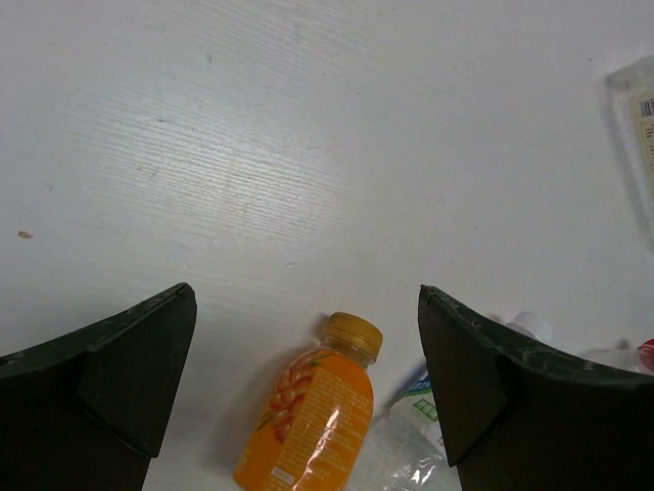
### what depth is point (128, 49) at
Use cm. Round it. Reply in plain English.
Its depth is about 24 cm.

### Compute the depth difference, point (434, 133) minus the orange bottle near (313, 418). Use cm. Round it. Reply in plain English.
9 cm.

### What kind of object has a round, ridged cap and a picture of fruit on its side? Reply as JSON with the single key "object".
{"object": "bottle"}

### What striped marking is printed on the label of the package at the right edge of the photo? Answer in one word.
Barcode

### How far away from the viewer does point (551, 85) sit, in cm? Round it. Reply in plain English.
It's about 36 cm away.

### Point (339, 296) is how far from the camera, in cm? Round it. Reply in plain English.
Point (339, 296) sits about 29 cm away.

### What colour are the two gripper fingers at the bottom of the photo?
Black

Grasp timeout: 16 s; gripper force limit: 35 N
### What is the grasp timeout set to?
16 s

